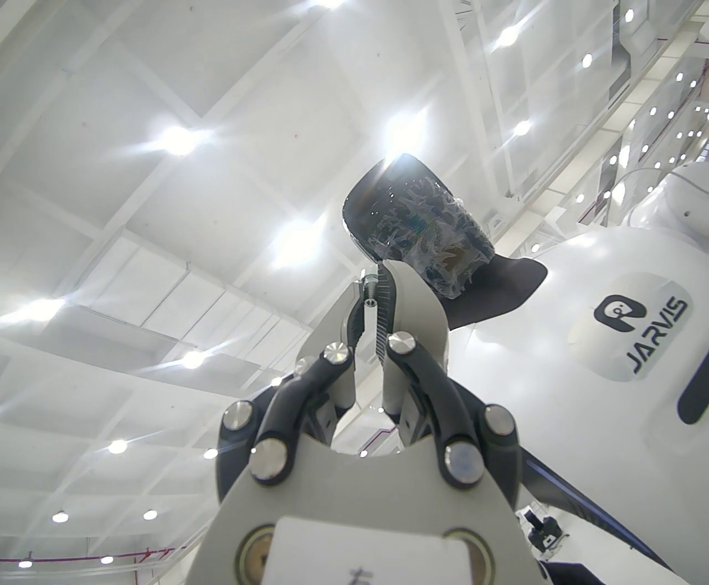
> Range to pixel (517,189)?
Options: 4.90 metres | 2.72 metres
4.90 metres
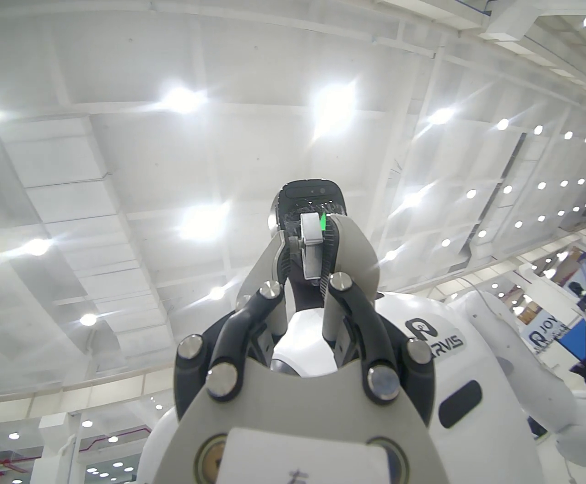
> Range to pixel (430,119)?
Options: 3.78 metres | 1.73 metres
3.78 metres
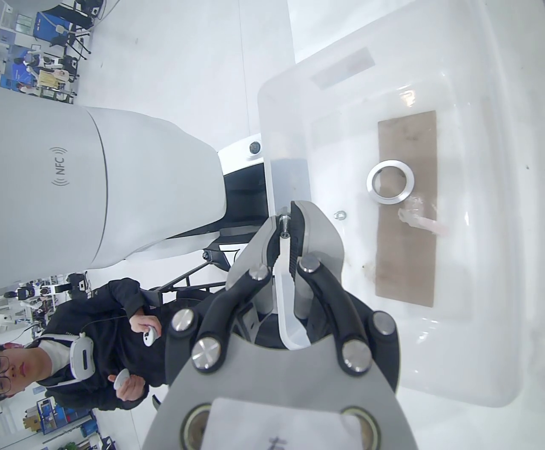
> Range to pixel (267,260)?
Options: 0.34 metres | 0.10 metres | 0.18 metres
0.10 metres
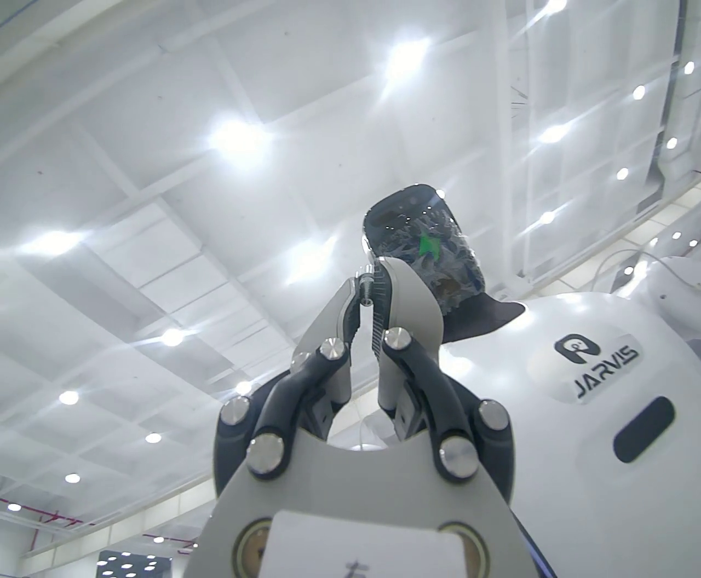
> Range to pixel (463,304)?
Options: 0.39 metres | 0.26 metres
0.39 metres
